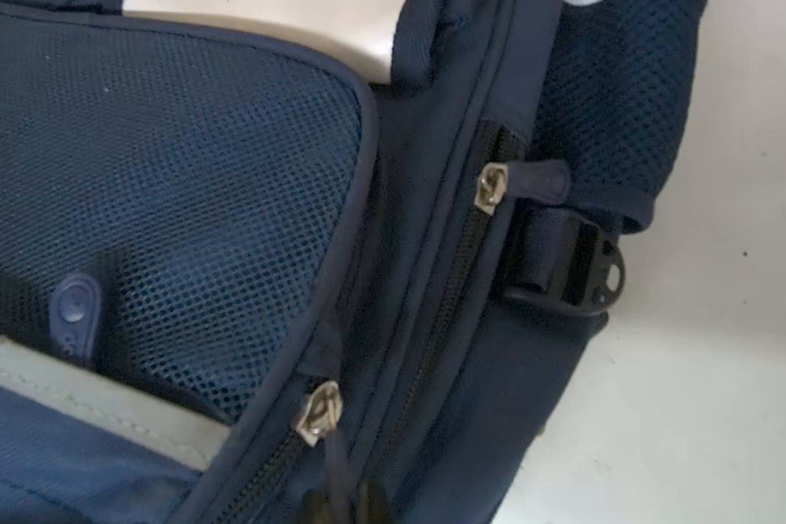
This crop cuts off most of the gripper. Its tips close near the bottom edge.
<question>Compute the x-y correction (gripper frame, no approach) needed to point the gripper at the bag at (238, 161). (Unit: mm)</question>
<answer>It's 27 mm to the left and 43 mm up.</answer>
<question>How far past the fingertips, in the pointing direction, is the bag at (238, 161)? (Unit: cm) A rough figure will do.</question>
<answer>About 6 cm.</answer>
